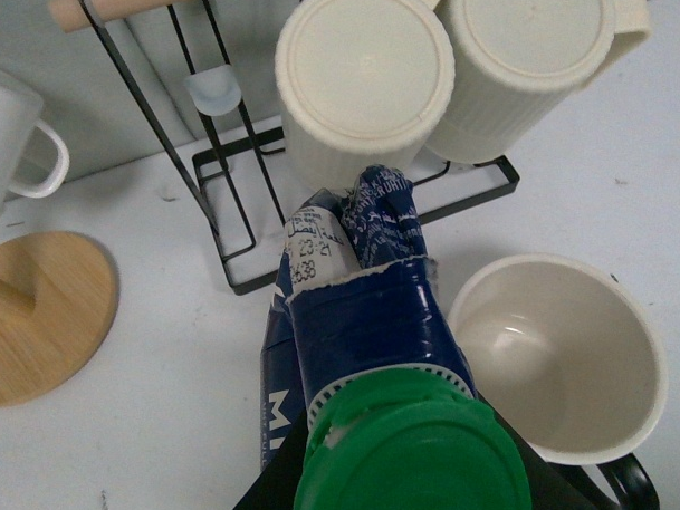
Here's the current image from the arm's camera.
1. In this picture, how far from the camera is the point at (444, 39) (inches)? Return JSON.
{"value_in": 7.6}
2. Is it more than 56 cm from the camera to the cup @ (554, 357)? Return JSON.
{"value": false}
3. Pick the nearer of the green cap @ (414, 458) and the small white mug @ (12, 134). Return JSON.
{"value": "green cap"}
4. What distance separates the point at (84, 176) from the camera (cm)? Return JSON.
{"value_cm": 37.2}
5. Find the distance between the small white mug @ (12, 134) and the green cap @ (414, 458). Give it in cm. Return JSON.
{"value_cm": 25.2}
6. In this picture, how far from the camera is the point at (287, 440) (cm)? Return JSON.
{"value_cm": 7.1}
